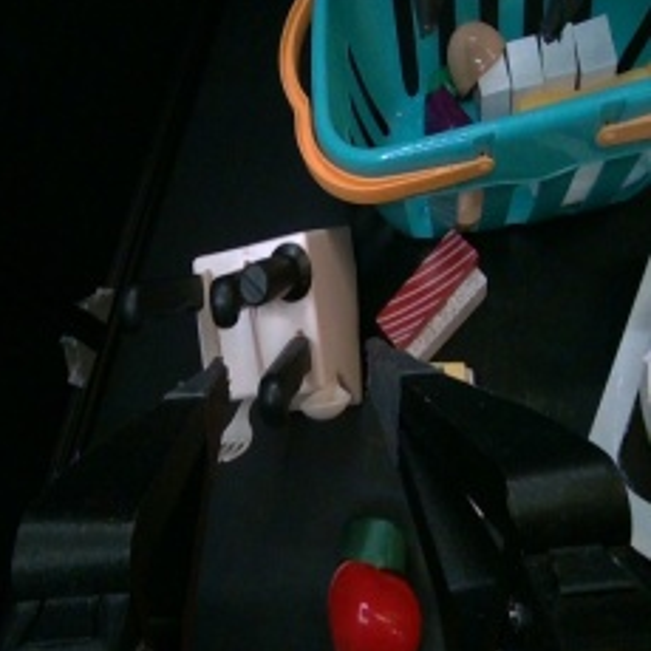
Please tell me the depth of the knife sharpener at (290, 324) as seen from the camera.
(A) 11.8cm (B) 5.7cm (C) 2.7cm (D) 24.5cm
(D)
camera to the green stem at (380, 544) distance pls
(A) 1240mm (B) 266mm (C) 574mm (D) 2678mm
(B)
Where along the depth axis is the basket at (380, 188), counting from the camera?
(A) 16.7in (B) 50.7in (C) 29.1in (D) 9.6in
(D)
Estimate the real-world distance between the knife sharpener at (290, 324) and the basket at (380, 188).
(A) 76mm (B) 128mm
(A)
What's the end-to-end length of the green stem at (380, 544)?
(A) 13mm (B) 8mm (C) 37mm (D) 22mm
(C)
